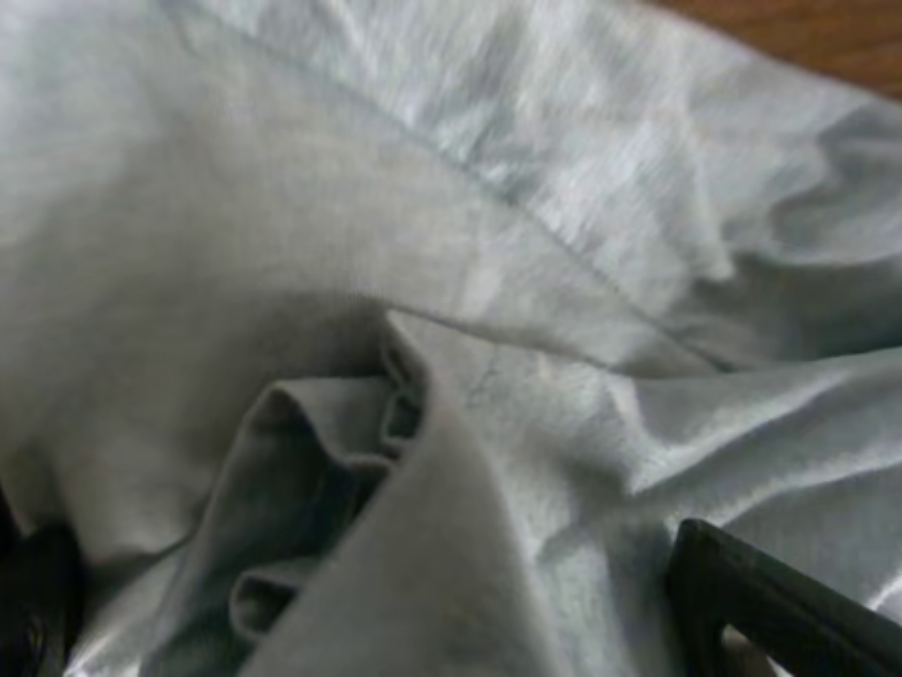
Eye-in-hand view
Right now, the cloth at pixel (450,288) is 2 in from the gripper tips.
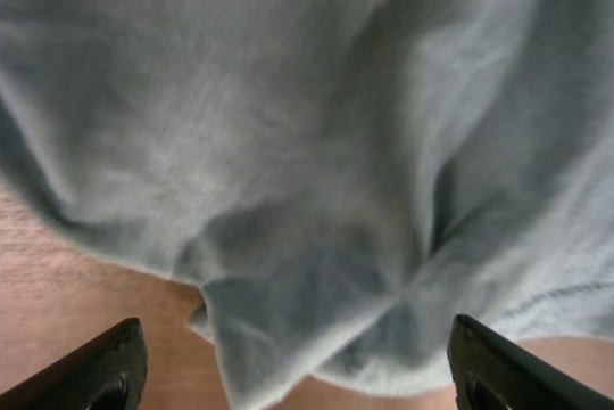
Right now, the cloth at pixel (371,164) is 2 in from the gripper tips.
